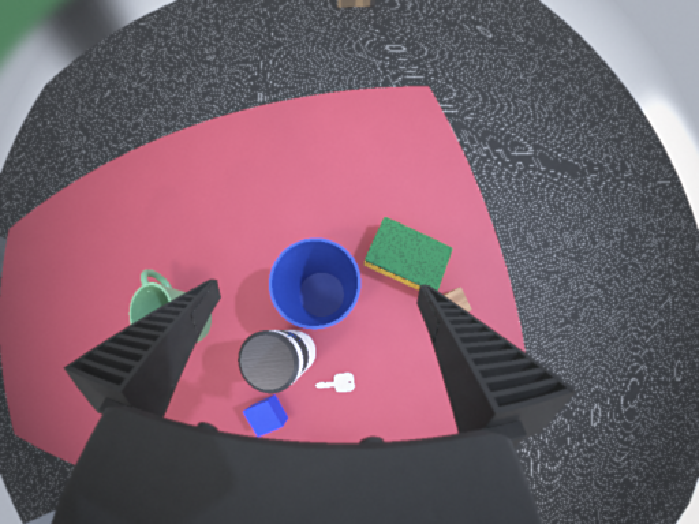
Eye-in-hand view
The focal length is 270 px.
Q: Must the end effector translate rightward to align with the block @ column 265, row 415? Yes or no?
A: no
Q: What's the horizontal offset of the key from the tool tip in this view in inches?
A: right 0.3 inches
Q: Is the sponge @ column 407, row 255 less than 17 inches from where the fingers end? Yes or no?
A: yes
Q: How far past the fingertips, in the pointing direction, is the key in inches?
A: roughly 4.5 inches
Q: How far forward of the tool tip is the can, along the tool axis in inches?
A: roughly 1.7 inches
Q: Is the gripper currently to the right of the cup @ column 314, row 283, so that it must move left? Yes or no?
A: yes
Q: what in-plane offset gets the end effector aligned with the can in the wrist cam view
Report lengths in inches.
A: left 1.7 inches; down 3.6 inches
